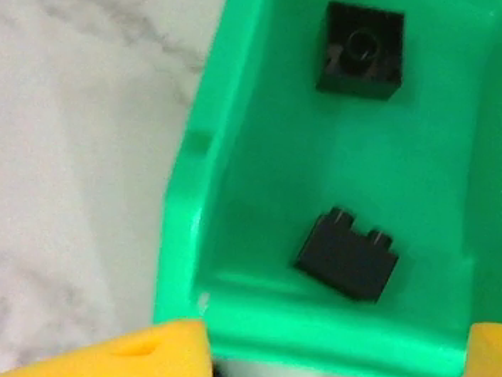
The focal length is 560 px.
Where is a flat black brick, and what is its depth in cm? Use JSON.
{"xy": [344, 255], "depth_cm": 19.2}
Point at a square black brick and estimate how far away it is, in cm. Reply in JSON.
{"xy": [363, 51], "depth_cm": 22.4}
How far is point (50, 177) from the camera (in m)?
0.210
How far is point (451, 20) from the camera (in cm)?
25.4
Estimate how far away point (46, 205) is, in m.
0.207
